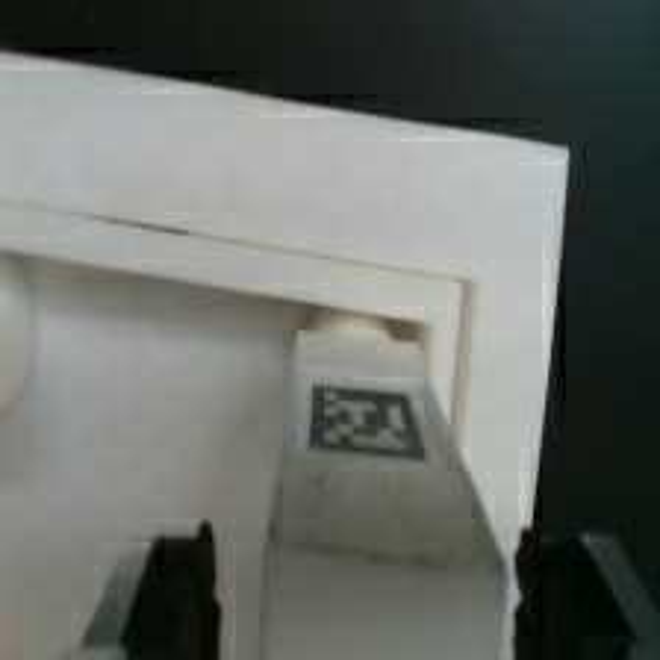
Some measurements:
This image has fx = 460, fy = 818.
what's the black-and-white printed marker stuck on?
the pale tapered piece between the gripper fingers
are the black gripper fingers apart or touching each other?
apart
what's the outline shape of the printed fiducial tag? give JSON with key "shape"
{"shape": "square"}
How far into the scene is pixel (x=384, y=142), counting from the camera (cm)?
11.5 centimeters.
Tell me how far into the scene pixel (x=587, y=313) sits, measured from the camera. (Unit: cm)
14.8 centimeters.
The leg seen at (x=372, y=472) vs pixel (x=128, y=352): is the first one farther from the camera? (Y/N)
N.
